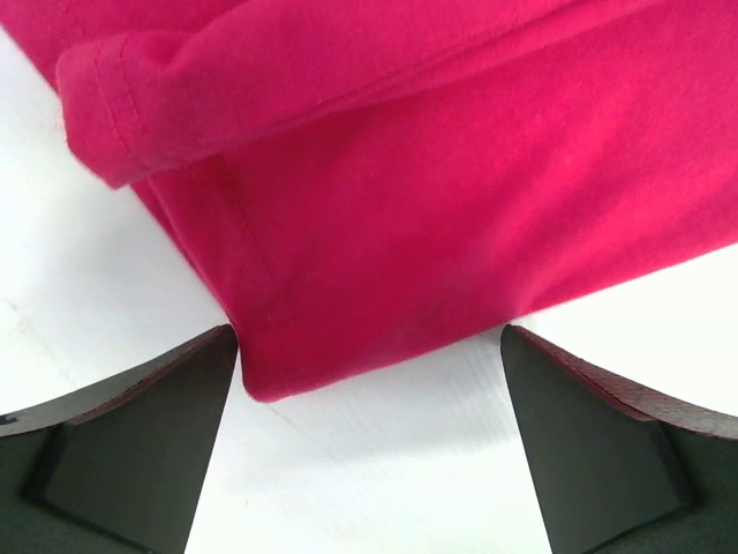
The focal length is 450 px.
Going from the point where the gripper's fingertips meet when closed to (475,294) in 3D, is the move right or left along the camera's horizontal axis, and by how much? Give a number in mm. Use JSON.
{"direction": "right", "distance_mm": 35}

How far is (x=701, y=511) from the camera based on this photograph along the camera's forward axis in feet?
0.190

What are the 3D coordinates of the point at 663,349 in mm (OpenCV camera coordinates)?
(101, 17, 145)

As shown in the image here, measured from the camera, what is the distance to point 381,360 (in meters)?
0.141

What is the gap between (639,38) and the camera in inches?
3.97

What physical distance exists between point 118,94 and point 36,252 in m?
0.099

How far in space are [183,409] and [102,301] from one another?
0.266ft

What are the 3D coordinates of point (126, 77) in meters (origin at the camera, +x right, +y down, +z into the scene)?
(-0.049, -0.046, 0.091)

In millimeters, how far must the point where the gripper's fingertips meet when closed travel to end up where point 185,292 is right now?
65

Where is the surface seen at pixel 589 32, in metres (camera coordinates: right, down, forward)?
(0.054, -0.063, 0.101)

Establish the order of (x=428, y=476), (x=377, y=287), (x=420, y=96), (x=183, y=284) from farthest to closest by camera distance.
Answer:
(x=428, y=476) → (x=183, y=284) → (x=377, y=287) → (x=420, y=96)

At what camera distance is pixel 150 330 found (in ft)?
0.554

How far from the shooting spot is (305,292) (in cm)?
13.5

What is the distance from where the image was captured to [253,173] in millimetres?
123

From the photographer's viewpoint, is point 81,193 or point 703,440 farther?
point 81,193

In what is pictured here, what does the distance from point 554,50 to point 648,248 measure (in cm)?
5.9

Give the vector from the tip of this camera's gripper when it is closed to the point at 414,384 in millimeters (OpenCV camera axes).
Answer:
(21, 15, 14)

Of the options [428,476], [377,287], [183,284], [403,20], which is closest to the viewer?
[403,20]

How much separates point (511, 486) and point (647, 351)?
0.076 m

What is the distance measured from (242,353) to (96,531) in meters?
0.070

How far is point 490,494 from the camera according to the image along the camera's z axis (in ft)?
0.597

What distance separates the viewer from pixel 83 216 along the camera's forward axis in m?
0.153

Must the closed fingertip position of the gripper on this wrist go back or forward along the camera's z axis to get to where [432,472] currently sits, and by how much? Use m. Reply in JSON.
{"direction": "forward", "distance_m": 0.031}

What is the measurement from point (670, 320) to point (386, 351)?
93 millimetres

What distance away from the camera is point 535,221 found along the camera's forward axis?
120 mm

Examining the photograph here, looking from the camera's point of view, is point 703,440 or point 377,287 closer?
point 703,440

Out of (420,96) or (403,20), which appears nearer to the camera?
(403,20)
